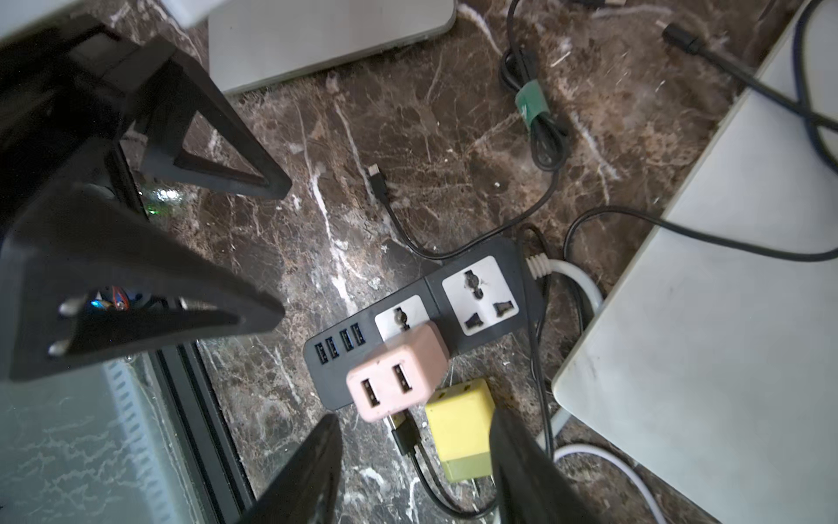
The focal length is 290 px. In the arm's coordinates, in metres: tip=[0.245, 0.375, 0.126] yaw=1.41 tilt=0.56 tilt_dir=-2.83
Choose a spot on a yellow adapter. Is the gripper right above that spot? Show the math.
Yellow adapter: at (462, 426)
Going straight down, the gripper lands at: (447, 374)
Gap right in the picture: about 0.002 m
Gap up in the picture: about -0.040 m
Picture right, in the arm's axes = (cos(yaw), sin(yaw)) = (cos(1.41), sin(1.41)) = (0.160, 0.987)
Picture up, in the arm's axes = (-sin(yaw), cos(yaw)) = (-0.987, 0.160)
Move = gap right * picture right + gap up * picture up = 0.002 * (0.160, 0.987) + (-0.040) * (-0.987, 0.160) = (0.040, -0.004) m
Target = tip + move = (0.245, 0.375) + (0.040, -0.004) = (0.285, 0.371) m
Length of the move = sqrt(0.040^2 + (-0.004)^2) = 0.040 m
Lined up (within 0.02 m)? 0.040 >= 0.02, so no
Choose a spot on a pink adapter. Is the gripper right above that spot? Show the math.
Pink adapter: at (399, 372)
Going straight down, the gripper lands at: (447, 374)
Gap right in the picture: about -0.021 m
Gap up in the picture: about 0.003 m
Picture right, in the arm's axes = (cos(yaw), sin(yaw)) = (cos(1.41), sin(1.41)) = (0.160, 0.987)
Picture up, in the arm's axes = (-sin(yaw), cos(yaw)) = (-0.987, 0.160)
Move = gap right * picture right + gap up * picture up = -0.021 * (0.160, 0.987) + 0.003 * (-0.987, 0.160) = (-0.006, -0.020) m
Target = tip + move = (0.245, 0.375) + (-0.006, -0.020) = (0.239, 0.355) m
Length of the move = sqrt((-0.006)^2 + (-0.020)^2) = 0.021 m
Lined up (within 0.02 m)? 0.021 >= 0.02, so no
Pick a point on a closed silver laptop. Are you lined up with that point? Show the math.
Closed silver laptop: at (331, 41)
Going straight down, the gripper lands at: (447, 374)
Gap right in the picture: about -0.096 m
Gap up in the picture: about 0.205 m
Picture right, in the arm's axes = (cos(yaw), sin(yaw)) = (cos(1.41), sin(1.41)) = (0.160, 0.987)
Picture up, in the arm's axes = (-sin(yaw), cos(yaw)) = (-0.987, 0.160)
Move = gap right * picture right + gap up * picture up = -0.096 * (0.160, 0.987) + 0.205 * (-0.987, 0.160) = (-0.218, -0.062) m
Target = tip + move = (0.245, 0.375) + (-0.218, -0.062) = (0.027, 0.313) m
Length of the move = sqrt((-0.218)^2 + (-0.062)^2) = 0.227 m
Lined up (within 0.02 m)? 0.227 >= 0.02, so no
